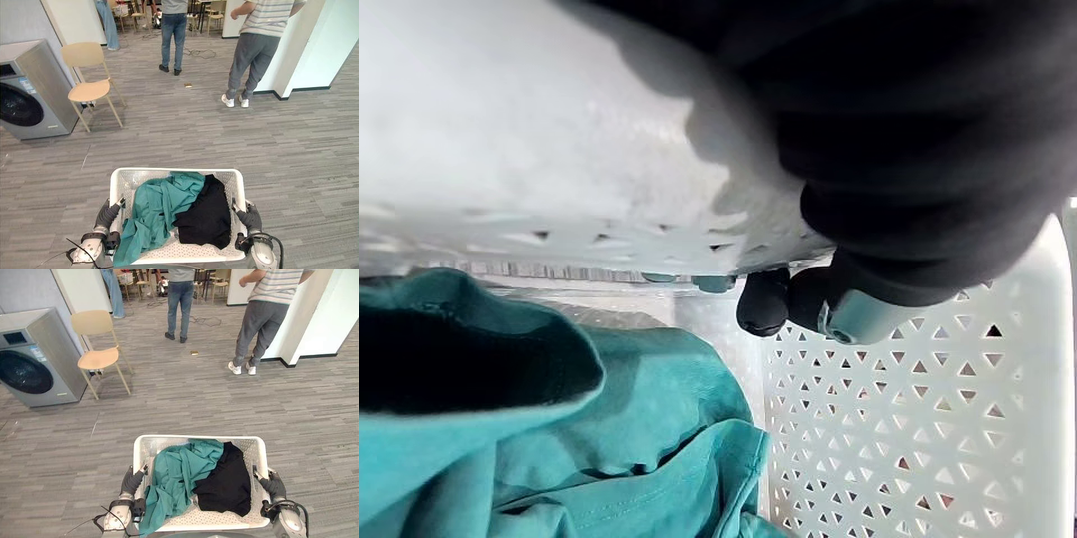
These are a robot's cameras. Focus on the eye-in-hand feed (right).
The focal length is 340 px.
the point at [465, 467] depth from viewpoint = 8.8 cm.
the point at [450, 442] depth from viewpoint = 7.6 cm.
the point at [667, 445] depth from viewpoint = 16.9 cm.
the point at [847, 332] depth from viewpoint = 10.5 cm.
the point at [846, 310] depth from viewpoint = 9.9 cm.
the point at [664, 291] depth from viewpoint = 20.1 cm.
